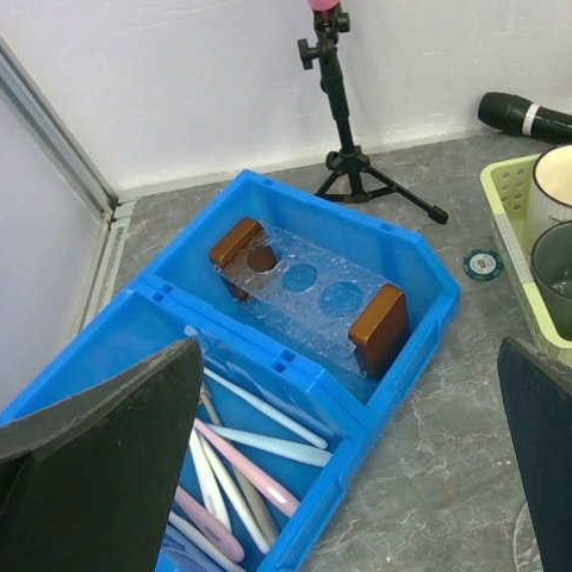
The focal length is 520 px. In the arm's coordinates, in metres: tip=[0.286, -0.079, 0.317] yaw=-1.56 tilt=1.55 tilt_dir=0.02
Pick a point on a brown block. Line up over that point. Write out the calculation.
Brown block: pixel (380, 328)
Spot straight below the gripper: (414, 558)
Offset right in the image: about -0.011 m
Offset up in the image: about 0.160 m
Image right, in the arm's axes = (cos(yaw), sin(yaw)) = (cos(-1.56), sin(-1.56)) = (0.011, -1.000)
Image up, in the arm's axes = (-sin(yaw), cos(yaw)) = (1.000, 0.011)
Move = offset right * image right + offset up * image up = -0.011 * (0.011, -1.000) + 0.160 * (1.000, 0.011) = (0.160, 0.013) m
Goal = tip + move = (0.286, -0.079) + (0.160, 0.013) = (0.446, -0.066) m
Distance to move = sqrt(0.160^2 + 0.013^2) = 0.161 m
Already lined up (within 0.02 m)? 0.161 >= 0.02, so no
